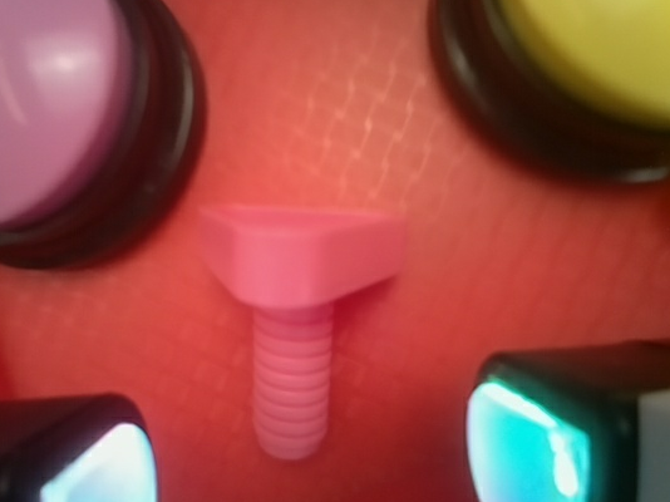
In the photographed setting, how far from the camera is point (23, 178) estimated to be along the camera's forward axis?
0.266 feet

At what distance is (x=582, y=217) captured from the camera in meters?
0.104

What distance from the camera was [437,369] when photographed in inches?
4.06

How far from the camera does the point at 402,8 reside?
0.109m

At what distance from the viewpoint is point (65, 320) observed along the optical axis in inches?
4.38

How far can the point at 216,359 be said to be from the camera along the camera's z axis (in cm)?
10.8

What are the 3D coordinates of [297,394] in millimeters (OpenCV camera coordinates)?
(-8, 31, 87)

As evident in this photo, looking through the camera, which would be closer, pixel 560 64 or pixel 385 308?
pixel 560 64

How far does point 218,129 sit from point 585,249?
3.93 inches

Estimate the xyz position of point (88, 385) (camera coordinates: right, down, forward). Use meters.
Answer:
(-0.070, 0.038, 0.109)

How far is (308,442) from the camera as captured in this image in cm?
8.9

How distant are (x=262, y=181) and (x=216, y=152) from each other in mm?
16

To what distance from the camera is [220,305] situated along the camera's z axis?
0.358 feet

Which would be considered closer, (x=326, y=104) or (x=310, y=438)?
(x=310, y=438)

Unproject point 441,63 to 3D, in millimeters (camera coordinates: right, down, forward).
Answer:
(26, -46, 103)

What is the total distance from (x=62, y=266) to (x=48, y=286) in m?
0.013

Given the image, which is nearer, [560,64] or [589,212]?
[560,64]

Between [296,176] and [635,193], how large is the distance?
0.282ft

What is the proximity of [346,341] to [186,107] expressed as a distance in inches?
2.85

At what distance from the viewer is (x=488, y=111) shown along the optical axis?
0.313 ft

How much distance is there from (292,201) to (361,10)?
54 mm
